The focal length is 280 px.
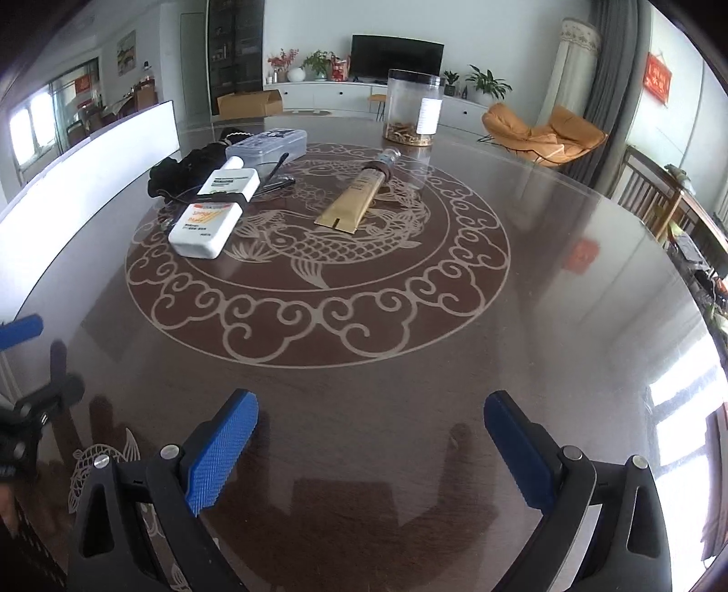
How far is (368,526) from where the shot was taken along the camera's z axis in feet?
0.290

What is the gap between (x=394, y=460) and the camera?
0.353ft

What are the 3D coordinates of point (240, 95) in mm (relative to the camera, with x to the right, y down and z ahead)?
(-1251, -2126, 1928)

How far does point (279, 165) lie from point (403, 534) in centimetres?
29.1

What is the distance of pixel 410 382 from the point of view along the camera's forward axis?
0.132 m

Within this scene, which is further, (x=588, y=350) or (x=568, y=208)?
(x=568, y=208)

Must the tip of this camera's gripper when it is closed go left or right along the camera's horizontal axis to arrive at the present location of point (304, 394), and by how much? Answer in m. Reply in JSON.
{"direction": "left", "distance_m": 0.030}

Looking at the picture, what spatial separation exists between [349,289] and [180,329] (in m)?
0.105

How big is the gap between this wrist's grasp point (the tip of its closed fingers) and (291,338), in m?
0.048

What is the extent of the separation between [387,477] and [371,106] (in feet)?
9.225

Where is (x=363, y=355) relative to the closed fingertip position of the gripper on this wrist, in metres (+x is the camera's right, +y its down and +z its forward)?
(-0.003, -0.015, 0.010)

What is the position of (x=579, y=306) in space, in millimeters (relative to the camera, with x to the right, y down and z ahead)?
(171, -5, 179)

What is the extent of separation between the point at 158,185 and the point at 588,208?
1.922 feet

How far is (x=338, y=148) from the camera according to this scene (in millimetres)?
325

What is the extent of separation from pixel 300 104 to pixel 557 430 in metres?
3.112

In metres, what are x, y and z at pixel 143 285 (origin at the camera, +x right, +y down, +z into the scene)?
(-0.162, -0.020, 0.154)

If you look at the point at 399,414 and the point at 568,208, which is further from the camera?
the point at 568,208

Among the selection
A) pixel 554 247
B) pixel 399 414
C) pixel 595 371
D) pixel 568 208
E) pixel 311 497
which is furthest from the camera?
pixel 568 208

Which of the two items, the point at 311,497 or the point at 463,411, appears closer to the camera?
the point at 311,497

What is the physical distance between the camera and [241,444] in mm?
91

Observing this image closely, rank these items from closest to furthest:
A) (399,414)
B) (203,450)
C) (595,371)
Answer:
(203,450) < (399,414) < (595,371)

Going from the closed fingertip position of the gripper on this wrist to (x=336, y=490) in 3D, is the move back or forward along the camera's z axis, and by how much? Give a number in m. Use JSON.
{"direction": "back", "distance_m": 0.032}

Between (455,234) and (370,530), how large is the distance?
210mm

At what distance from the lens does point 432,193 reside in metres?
0.258

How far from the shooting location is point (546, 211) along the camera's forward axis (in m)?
0.281

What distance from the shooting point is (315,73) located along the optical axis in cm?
202.3

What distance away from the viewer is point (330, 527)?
0.087 metres
